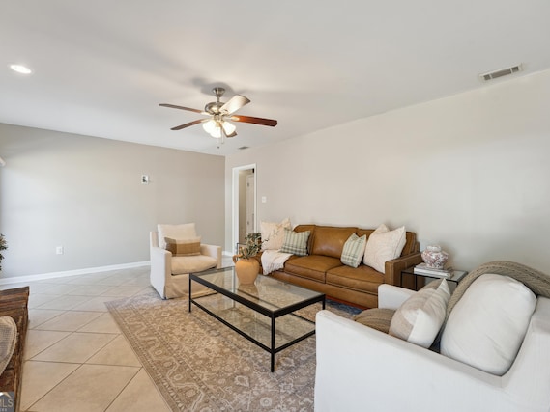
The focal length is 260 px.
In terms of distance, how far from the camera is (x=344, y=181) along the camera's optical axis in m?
3.89

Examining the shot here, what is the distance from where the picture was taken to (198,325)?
251cm

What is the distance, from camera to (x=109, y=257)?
450 cm

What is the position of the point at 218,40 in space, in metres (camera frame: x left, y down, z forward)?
(0.41, -1.21, 1.88)

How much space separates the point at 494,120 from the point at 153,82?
3.38 metres

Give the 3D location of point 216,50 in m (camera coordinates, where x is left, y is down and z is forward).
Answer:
(0.46, -1.20, 2.00)

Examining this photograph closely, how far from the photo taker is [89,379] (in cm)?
171

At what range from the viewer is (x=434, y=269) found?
8.72 ft

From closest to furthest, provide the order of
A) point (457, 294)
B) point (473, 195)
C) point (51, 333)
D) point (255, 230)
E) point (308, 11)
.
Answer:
point (457, 294) < point (308, 11) < point (51, 333) < point (473, 195) < point (255, 230)

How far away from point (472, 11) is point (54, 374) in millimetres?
3635

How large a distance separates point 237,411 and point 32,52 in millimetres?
2957

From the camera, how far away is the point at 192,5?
1551 millimetres

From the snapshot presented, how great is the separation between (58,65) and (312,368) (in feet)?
10.5

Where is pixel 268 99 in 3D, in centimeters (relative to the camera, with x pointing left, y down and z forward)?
(8, -120, 294)

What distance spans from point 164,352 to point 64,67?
255 cm

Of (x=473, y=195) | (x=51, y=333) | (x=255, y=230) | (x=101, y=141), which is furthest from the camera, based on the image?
(x=255, y=230)

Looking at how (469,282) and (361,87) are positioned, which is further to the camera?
(361,87)

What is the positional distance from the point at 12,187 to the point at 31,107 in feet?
4.66

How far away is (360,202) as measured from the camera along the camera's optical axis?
3.72 meters

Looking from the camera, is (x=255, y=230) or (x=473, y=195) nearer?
(x=473, y=195)

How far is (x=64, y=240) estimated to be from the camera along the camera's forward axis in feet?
13.3

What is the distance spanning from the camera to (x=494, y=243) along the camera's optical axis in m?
2.72

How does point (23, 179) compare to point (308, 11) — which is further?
point (23, 179)
